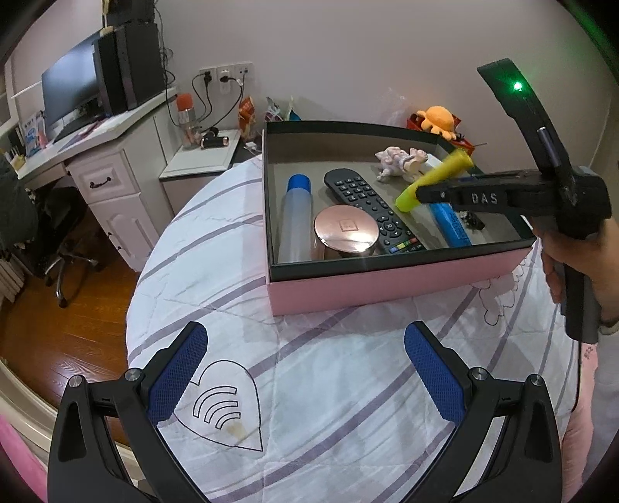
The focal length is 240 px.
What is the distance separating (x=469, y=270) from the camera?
17.4 centimetres

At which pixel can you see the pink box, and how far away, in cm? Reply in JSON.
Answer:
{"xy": [387, 286], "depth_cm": 16.4}

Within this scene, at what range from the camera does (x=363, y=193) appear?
0.775 feet

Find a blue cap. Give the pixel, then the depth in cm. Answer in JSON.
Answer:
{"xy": [299, 182], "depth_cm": 23.5}

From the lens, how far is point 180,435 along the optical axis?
107 millimetres

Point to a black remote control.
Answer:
(371, 209)

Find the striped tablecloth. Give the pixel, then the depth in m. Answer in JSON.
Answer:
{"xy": [329, 372], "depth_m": 0.146}

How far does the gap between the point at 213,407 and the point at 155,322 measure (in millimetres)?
82

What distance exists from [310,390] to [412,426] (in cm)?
7.7

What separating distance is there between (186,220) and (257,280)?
4.49 inches

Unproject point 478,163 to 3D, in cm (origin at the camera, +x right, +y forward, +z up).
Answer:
(116.3, 118.2, 60.1)

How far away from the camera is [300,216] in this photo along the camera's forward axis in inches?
8.11

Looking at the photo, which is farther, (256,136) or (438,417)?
(256,136)

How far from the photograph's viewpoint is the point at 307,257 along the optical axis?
0.588ft

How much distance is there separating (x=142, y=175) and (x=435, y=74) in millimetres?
1377

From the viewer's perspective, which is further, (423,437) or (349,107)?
(349,107)

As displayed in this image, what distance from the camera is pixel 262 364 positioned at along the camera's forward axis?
0.481ft

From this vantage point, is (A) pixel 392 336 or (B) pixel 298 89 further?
(B) pixel 298 89

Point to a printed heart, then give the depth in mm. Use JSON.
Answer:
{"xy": [224, 406], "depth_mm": 125}

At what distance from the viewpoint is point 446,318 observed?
17.4cm

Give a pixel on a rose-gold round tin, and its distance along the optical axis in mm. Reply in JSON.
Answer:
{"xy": [345, 232], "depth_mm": 155}

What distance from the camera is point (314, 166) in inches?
11.81

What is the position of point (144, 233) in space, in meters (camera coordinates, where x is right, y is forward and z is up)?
(-0.640, 0.807, 0.083)
